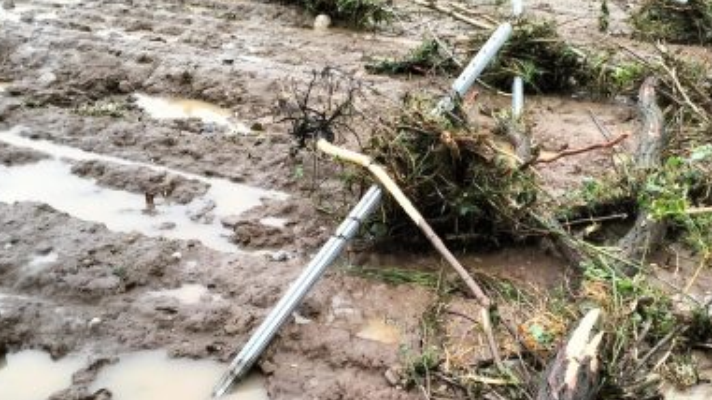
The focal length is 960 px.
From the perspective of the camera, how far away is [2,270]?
15.9 feet

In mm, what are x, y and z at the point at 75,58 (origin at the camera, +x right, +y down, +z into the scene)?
(-2123, -1075, 7445)

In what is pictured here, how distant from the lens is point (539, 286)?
15.5 ft

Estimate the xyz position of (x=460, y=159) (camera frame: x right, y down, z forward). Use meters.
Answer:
(0.53, -0.20, 4.79)

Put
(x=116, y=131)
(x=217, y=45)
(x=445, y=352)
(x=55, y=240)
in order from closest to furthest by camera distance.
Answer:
(x=445, y=352) < (x=55, y=240) < (x=116, y=131) < (x=217, y=45)

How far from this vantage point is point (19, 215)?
17.5 feet

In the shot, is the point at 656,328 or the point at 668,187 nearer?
the point at 656,328

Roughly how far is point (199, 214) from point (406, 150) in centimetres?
136

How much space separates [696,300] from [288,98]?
11.0ft

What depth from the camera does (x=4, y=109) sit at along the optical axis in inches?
262

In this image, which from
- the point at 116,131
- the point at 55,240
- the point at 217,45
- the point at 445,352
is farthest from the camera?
the point at 217,45

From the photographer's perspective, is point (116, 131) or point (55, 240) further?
point (116, 131)

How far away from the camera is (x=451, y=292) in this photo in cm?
467

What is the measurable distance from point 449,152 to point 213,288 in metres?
1.34

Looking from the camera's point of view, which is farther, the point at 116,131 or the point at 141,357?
the point at 116,131

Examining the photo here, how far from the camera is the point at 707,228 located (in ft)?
16.6

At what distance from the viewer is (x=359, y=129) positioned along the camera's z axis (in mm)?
6283

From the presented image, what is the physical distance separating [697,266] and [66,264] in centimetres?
320

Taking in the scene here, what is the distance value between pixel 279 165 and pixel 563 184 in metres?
1.72

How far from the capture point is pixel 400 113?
4.94 meters

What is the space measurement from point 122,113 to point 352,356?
3165 mm

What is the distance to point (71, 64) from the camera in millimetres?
7368

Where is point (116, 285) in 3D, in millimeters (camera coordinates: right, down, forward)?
(-1152, 411, 4733)
